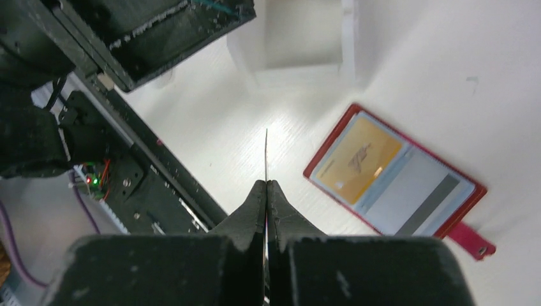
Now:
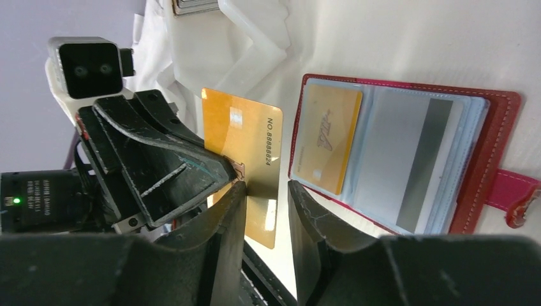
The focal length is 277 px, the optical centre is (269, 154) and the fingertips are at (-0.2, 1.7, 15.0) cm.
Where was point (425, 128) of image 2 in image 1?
[437, 188]
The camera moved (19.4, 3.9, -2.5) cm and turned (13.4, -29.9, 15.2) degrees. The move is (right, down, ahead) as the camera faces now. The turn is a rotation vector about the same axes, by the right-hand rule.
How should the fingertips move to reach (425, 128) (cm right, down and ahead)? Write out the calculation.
Match in image 1: (437, 188)
Lens distortion: small
With the camera's turn undone = (437, 188) rotated by (-13.4, 29.9, -15.2) degrees = (817, 196)
Shift in x = 817 − 425 = 392 px
Pixels from centre = 817 − 269 = 548 px
Depth = (focal length × move right − pixels from centre × move ahead) / shift = (277 × 19.4 − 548 × (-2.5)) / 392 = (5373.8 − (-1370)) / 392 = 6743.8 / 392 = 17.2 cm
Right of the camera = (x − centre x) × depth / focal length = (425 − 269) × 17.2 / 277 = 9.7 cm
Down from the camera = (y − centre y) × depth / focal length = (128 − 154) × 17.2 / 277 = -1.6 cm
Offset = (right, down, depth) − fingertips = (9.7, -1.6, 17.2) − (-0.2, 1.7, 15.0) = (9.9, -3.3, 2.2) cm
Between the fingers? no
